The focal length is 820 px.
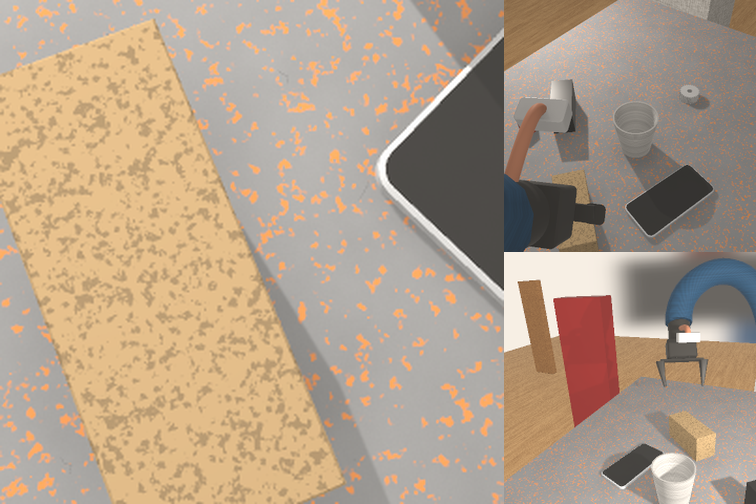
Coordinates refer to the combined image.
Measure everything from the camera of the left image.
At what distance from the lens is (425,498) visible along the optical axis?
11.13 inches

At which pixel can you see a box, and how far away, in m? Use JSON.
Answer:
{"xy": [151, 294], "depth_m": 0.215}

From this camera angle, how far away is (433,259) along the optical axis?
293mm

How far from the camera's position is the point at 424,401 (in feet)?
0.94

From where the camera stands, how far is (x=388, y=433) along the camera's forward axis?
284 mm
